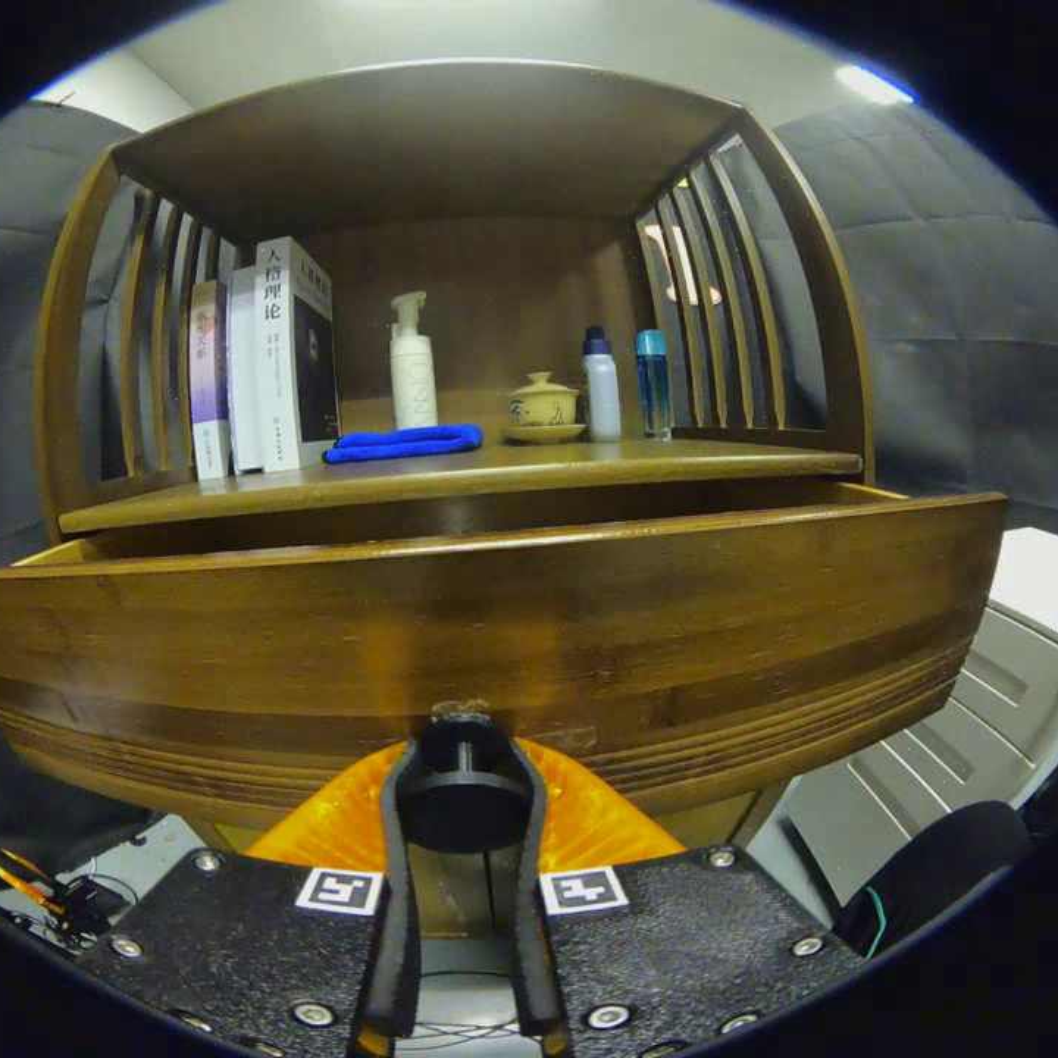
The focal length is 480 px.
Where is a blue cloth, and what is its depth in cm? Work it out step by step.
Pixel: (403, 443)
Opposite edges: (328, 450), (482, 435)
Apparent span = √((482 - 328)² + (450 - 435)²) = 155 px
Actual span ≈ 14.4 cm
Depth = focal length × actual span / apparent span = 480 × 14.4 / 155 = 44.6 cm
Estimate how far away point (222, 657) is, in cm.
13.2
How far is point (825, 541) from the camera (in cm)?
12.0
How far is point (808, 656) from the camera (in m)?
0.13
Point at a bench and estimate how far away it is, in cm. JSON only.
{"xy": [465, 478], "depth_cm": 24.0}
